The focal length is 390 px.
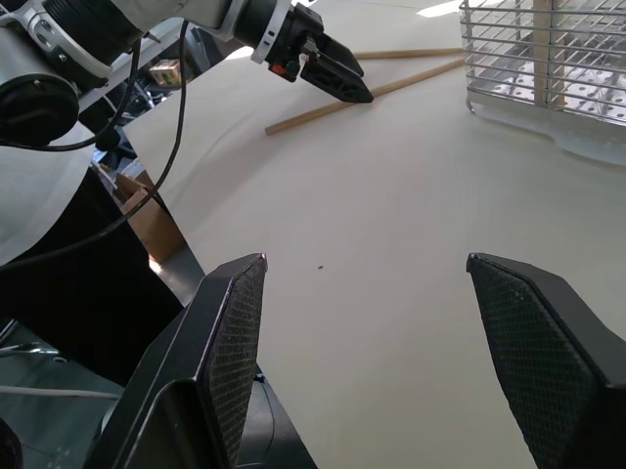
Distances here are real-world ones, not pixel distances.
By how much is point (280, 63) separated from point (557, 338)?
37.6 centimetres

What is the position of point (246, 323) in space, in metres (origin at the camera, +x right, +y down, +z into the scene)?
(-0.013, 0.019, 0.082)

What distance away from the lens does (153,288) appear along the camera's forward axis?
75.6 centimetres

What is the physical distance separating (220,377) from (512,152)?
27.6cm

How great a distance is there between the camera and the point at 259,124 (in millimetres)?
445

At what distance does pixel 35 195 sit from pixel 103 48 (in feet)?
0.791

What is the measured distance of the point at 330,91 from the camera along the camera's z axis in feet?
1.281

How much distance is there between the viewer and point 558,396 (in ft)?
0.208

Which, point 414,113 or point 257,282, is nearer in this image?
point 257,282

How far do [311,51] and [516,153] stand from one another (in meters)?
0.210

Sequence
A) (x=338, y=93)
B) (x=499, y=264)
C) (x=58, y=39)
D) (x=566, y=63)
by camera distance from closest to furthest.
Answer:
1. (x=499, y=264)
2. (x=566, y=63)
3. (x=58, y=39)
4. (x=338, y=93)

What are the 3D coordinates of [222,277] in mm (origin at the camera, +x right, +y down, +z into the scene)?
(-17, 9, 78)

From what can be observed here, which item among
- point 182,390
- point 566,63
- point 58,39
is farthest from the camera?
point 58,39

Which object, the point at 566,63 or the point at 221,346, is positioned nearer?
the point at 221,346

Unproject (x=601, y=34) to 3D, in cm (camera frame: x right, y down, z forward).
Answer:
(16.3, -11.2, 21.2)

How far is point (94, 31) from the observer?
0.308 metres

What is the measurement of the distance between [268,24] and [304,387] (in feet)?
1.029

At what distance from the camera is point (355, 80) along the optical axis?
38.1cm

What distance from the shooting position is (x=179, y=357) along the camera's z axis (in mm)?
61

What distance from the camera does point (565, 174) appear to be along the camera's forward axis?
0.245 m

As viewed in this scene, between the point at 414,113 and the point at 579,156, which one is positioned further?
the point at 414,113

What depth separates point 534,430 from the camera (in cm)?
7.1

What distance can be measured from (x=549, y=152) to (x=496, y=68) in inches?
2.77
